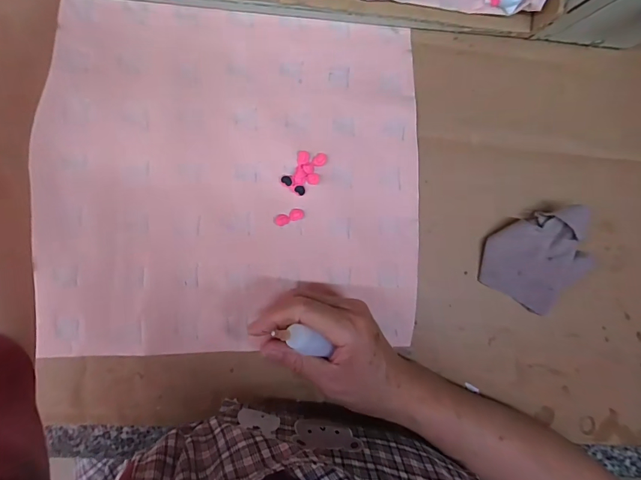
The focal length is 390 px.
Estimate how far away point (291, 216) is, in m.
0.328
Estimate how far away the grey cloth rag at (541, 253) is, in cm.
33.7
